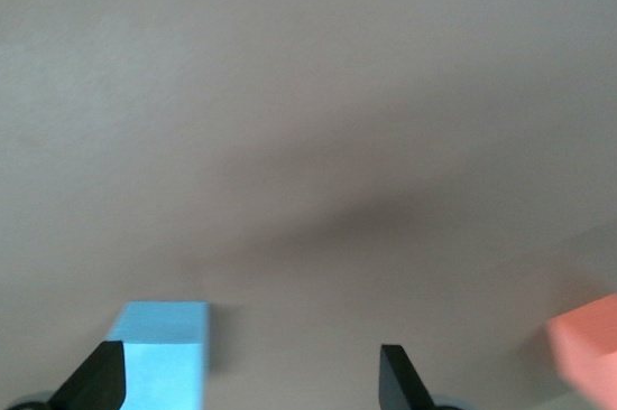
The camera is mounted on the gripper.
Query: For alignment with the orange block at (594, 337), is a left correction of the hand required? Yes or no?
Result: no
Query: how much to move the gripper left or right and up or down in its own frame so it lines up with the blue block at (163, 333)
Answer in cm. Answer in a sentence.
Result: Go 6.9cm to the left and 4.7cm down.
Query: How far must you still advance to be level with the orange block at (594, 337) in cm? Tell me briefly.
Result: 16.3cm in the pointing direction.
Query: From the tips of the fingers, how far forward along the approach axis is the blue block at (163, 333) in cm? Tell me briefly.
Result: The blue block at (163, 333): 12.1cm.
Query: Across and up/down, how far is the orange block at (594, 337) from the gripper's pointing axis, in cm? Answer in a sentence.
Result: Go 25.5cm to the right and 7.2cm down.
